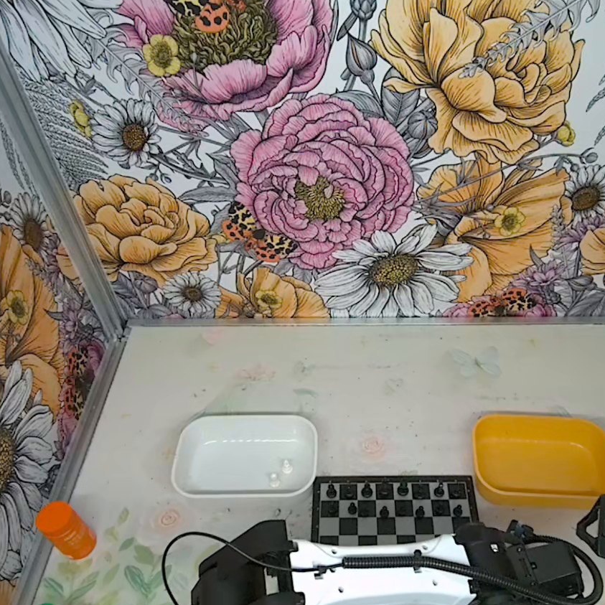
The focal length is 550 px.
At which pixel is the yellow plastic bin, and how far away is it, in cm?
(568, 461), 99.6 cm
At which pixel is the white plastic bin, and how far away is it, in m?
(217, 455), 1.021 m
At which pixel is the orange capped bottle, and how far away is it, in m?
(59, 522), 0.818 m
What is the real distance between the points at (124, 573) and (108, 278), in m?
0.638
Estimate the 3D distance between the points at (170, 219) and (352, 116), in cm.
41.7
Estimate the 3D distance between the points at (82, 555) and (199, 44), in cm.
83.5
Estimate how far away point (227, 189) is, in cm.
103.8
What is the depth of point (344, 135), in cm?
96.4
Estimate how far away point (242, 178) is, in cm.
102.0
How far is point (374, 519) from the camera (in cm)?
92.3
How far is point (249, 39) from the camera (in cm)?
85.0
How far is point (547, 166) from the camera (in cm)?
100.8
